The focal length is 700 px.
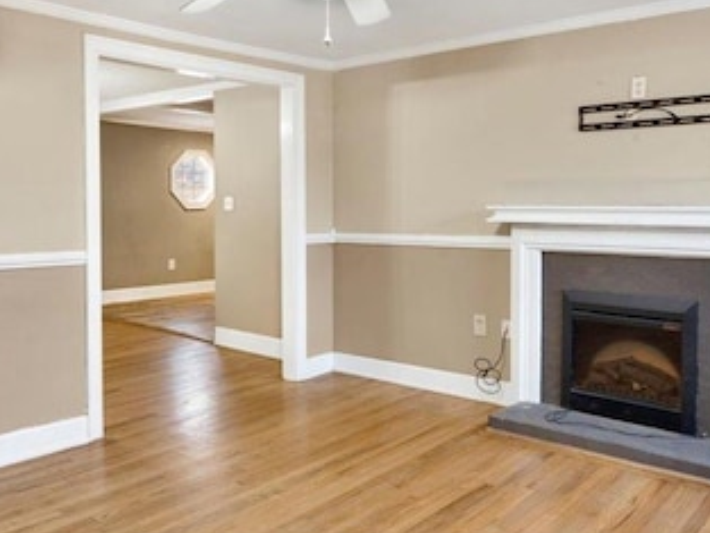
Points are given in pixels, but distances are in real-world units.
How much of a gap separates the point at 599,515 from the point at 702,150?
191 centimetres

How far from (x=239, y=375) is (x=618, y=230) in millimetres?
2885

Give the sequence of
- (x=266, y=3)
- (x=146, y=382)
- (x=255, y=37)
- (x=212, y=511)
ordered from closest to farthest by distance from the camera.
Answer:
(x=212, y=511) < (x=266, y=3) < (x=255, y=37) < (x=146, y=382)

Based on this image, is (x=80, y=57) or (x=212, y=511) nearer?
(x=212, y=511)

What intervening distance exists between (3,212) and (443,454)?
251 centimetres

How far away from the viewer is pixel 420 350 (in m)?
4.81

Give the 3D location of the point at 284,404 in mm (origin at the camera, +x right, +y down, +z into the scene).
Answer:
(-449, 874, 4468)

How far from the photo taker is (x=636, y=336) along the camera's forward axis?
380cm

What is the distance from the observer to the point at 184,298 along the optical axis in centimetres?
926

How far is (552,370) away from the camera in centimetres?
411

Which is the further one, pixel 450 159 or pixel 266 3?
pixel 450 159

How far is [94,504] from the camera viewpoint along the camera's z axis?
9.83 feet

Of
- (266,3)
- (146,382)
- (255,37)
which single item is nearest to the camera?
(266,3)

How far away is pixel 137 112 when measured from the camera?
326 inches

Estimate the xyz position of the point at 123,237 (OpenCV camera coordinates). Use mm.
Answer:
(-2920, -379, 8777)

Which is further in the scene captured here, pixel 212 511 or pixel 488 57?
pixel 488 57

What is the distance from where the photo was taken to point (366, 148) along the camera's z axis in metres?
4.99

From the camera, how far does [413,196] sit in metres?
4.76

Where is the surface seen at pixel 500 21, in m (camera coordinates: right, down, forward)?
(0.82, -1.39, 3.96)

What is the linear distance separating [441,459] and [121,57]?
9.06 feet

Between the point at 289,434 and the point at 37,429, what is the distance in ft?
4.27

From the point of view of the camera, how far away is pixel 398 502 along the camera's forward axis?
3.03 meters

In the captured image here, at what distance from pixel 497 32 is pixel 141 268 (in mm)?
6205
